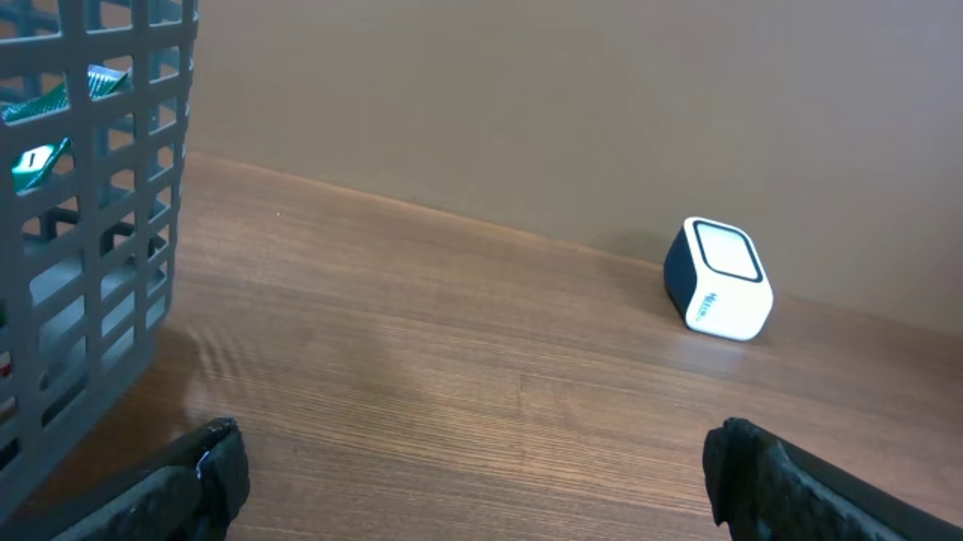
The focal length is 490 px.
> Vertically, in the tool's frame, how far is it from the tool tip's line to the basket at column 88, row 226 in m?
up: 0.006 metres
> you're the gripper. is the green packet at column 35, row 164 less than 0.07 metres from your fingertips?
nope
> Report the distance the basket at column 88, row 226 lies ahead of the fingertips along the gripper's heading. (in m)
0.103 metres
> Horizontal alignment with the basket at column 88, row 226 requires moving which way, left or right?
left
